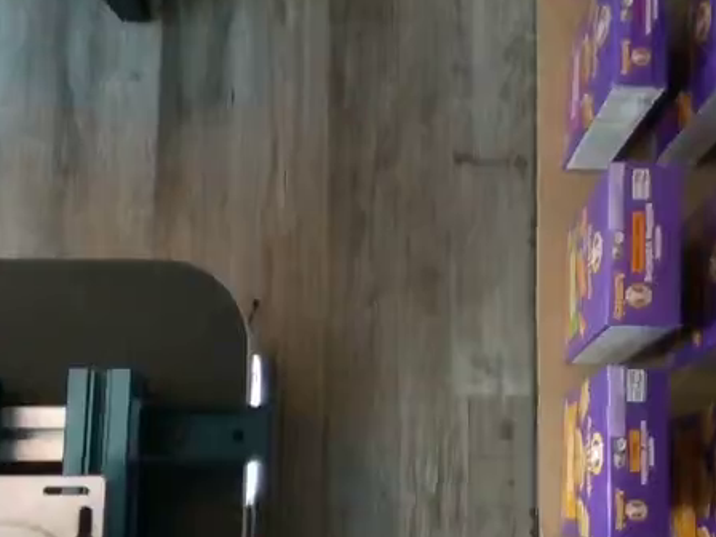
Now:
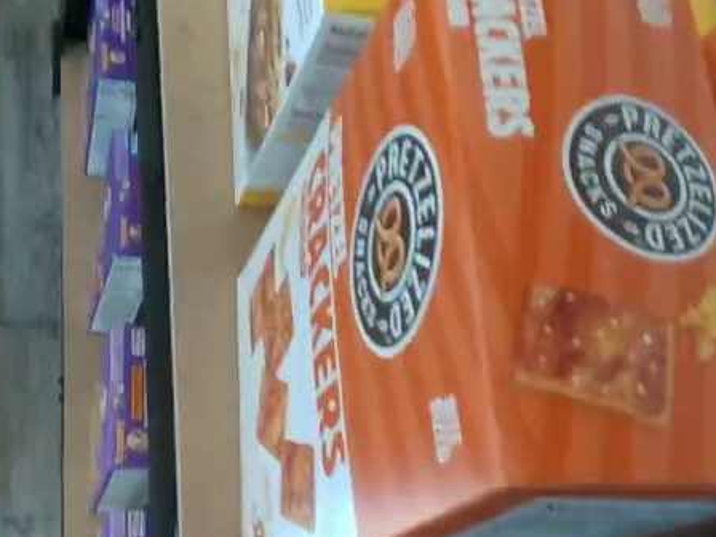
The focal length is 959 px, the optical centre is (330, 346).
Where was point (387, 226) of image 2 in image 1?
out of view
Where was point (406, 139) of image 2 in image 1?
out of view
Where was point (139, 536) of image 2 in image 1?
[639, 397]
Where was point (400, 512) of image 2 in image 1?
out of view
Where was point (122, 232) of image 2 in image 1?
[623, 58]
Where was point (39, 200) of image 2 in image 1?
[508, 25]
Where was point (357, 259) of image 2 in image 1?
out of view
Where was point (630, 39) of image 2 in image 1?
out of view
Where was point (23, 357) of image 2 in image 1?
[492, 197]
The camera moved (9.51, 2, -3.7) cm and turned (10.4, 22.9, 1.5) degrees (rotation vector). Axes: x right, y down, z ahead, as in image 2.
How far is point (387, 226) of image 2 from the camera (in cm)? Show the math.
Same point in image 1: out of view, so can't triangulate
Depth ≈ 23.9 cm
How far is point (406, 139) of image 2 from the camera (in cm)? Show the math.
Same point in image 1: out of view, so can't triangulate
Depth ≈ 23.2 cm
